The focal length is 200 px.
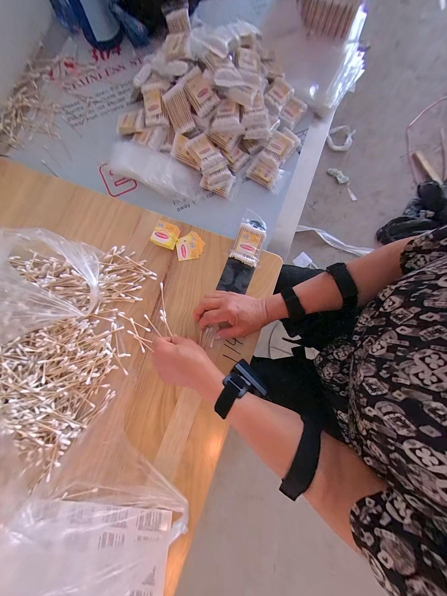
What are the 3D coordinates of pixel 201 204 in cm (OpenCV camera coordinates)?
(-5.4, -23.2, 48.6)

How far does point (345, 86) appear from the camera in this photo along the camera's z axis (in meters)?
0.505

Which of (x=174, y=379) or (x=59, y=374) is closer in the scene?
(x=174, y=379)

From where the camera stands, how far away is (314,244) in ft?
3.151

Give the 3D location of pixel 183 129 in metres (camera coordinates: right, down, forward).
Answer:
(-0.093, -0.392, 0.457)

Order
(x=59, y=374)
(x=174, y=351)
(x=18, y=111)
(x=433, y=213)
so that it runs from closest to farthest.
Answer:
(x=174, y=351), (x=59, y=374), (x=18, y=111), (x=433, y=213)

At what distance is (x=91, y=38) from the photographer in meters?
0.504

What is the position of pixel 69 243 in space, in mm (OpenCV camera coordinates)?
(-287, -102, 365)

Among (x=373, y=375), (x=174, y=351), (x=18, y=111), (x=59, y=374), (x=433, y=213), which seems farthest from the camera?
(x=433, y=213)

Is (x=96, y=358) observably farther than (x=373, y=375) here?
Yes

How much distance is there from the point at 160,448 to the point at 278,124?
0.756m

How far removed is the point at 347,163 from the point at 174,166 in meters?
0.978

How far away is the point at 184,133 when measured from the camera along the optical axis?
46.1 cm

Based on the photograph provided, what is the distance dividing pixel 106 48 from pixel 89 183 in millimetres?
362

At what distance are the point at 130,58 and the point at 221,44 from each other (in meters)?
0.312

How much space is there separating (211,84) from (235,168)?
0.156 m

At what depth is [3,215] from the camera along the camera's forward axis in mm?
405

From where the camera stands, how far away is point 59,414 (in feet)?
1.120

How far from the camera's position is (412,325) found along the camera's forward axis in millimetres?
188

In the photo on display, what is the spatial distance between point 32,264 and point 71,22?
26.04 inches

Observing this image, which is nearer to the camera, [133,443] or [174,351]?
[174,351]

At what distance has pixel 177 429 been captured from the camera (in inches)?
14.37

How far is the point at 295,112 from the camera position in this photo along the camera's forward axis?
1.649ft
